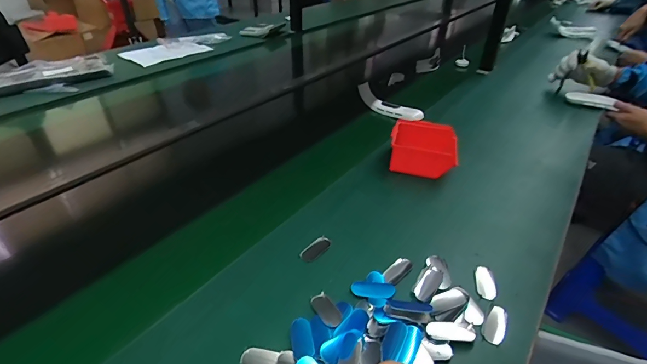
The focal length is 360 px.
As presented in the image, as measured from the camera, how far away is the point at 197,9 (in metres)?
2.405

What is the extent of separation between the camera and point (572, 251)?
1451 millimetres

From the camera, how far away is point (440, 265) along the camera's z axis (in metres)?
0.519

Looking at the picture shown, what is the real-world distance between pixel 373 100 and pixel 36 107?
93.7cm

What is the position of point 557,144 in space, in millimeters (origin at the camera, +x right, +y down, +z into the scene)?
(652, -103, 1001)

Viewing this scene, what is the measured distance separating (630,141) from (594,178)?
0.146 metres

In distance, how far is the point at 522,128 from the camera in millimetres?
1002

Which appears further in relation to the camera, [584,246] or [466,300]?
[584,246]

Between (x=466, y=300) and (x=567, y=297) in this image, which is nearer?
(x=466, y=300)

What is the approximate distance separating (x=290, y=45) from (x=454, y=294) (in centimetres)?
141.5

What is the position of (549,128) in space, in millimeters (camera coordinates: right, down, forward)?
(622, -147, 987)

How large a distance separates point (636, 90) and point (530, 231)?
0.776 m

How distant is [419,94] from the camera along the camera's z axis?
1.320 m

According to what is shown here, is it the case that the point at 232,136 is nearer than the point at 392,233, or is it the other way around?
the point at 392,233

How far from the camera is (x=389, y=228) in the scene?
0.627 meters

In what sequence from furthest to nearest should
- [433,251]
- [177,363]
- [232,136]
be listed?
[232,136]
[433,251]
[177,363]

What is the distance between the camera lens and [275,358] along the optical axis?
413mm

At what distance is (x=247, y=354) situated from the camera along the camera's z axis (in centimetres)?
42.0

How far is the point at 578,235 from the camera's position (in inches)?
55.74

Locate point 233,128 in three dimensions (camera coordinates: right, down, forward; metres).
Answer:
(-0.569, -0.341, 2.272)

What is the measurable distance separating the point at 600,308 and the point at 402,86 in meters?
0.959

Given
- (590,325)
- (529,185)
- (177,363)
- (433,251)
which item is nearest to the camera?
(177,363)

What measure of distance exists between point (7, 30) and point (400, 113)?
1.327 metres
